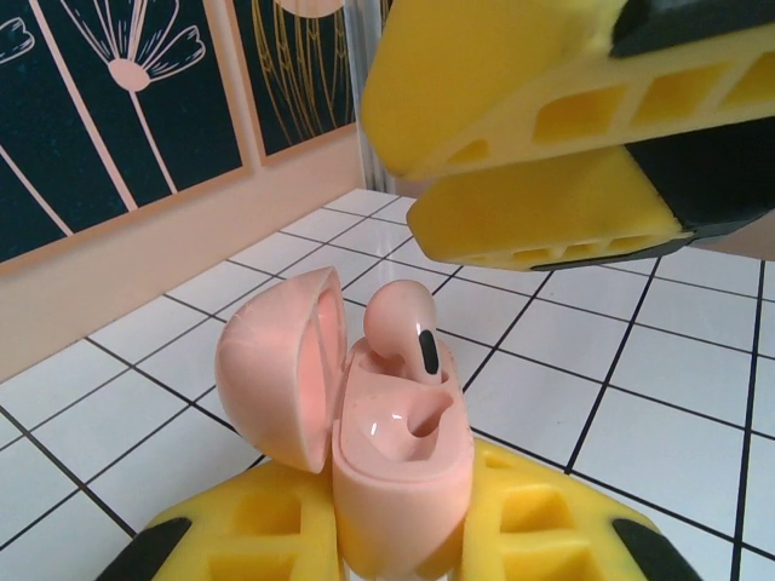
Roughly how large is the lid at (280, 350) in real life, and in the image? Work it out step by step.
True size: about 2.8 cm
Endpoints: (266, 454), (291, 278)
Size in the image = sqrt((291 - 266)^2 + (454 - 278)^2) = 178 px
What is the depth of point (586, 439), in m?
0.36
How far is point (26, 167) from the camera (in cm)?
44.9
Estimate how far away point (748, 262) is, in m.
0.54
